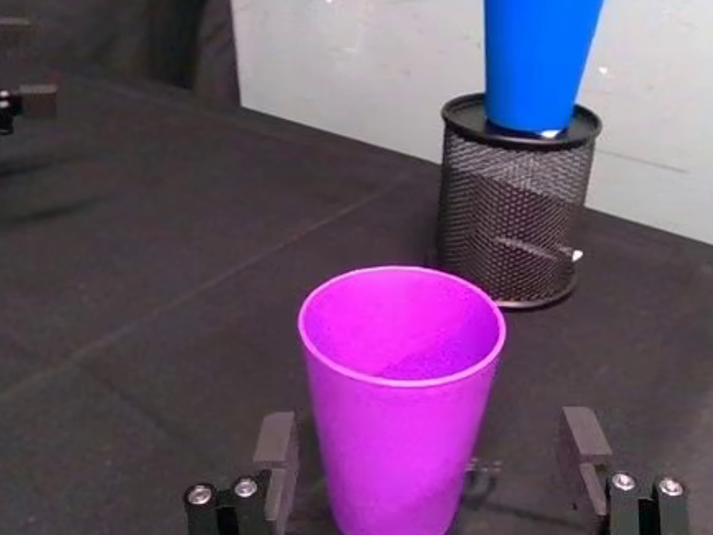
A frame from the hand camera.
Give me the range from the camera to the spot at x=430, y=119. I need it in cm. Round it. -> Looks like 87 centimetres.
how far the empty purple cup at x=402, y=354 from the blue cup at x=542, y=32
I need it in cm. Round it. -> roughly 17 centimetres
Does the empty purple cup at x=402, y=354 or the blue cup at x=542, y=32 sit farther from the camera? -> The blue cup is further away.
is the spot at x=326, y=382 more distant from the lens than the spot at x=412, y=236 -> No.
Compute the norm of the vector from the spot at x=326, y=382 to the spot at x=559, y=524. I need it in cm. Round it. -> The distance is about 11 centimetres.
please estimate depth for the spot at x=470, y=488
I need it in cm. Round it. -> Depth: 25 centimetres.
